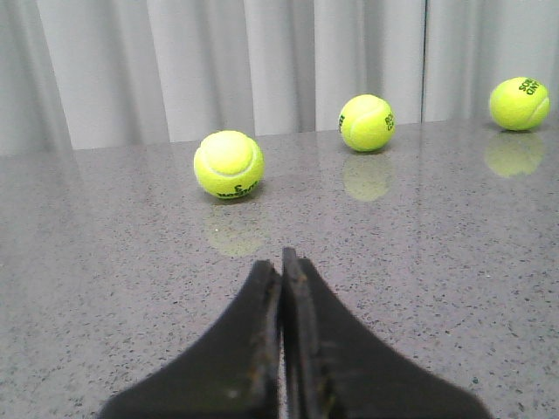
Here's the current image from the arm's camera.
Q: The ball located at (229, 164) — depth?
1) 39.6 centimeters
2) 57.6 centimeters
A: 1
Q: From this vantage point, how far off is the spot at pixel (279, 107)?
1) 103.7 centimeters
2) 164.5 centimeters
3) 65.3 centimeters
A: 3
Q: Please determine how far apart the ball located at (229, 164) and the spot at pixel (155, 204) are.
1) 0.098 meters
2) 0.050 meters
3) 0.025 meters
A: 1
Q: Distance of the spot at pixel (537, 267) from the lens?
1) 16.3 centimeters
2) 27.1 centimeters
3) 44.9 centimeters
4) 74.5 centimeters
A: 2
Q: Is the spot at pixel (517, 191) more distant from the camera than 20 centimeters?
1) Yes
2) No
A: 1
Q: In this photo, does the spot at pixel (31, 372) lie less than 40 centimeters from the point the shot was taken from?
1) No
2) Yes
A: 2
